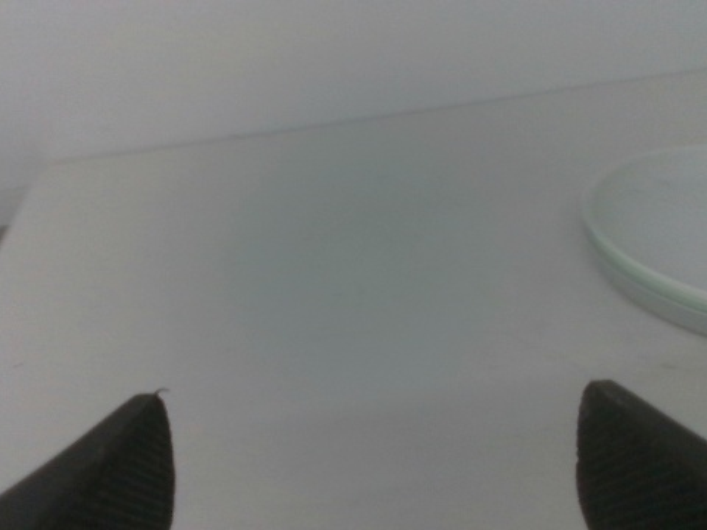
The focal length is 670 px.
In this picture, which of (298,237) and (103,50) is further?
(103,50)

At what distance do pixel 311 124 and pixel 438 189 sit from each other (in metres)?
0.18

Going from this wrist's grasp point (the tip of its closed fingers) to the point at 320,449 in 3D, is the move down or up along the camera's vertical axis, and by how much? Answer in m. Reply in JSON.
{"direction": "down", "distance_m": 0.053}

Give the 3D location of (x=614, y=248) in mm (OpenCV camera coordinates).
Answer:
(140, -9, 357)

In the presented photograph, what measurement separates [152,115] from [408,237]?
292mm

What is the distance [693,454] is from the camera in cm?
8.7

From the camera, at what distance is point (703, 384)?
301mm

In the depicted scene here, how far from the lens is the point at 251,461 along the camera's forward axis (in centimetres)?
29.4

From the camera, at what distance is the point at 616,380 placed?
0.31m

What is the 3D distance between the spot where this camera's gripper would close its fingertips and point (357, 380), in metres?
0.21

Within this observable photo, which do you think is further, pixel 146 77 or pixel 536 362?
pixel 146 77

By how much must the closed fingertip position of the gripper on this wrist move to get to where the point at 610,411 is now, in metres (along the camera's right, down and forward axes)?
(0.035, -0.006, -0.015)

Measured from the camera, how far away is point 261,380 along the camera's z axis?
0.34 metres

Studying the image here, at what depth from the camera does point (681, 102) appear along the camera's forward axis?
1.858 ft

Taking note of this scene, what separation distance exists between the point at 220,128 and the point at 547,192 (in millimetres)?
305

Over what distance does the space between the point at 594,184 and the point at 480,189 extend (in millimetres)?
82

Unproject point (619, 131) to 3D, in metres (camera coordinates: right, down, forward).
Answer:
(0.211, -0.106, 0.530)

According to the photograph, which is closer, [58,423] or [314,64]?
[58,423]

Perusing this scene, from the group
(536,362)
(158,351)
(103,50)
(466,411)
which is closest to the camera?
(466,411)

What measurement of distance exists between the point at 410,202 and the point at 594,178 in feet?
0.40

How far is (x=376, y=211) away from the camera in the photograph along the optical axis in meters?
0.47

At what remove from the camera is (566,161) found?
49.8cm

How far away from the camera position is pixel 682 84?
597mm

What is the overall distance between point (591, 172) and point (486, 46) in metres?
0.19

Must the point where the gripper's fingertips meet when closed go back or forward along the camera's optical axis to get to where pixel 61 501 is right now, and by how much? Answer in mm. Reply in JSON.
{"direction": "back", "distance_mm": 37}

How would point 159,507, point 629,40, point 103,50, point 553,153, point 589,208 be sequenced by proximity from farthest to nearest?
point 629,40 → point 103,50 → point 553,153 → point 589,208 → point 159,507

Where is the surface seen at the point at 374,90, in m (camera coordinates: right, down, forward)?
(0.020, -0.160, 0.610)
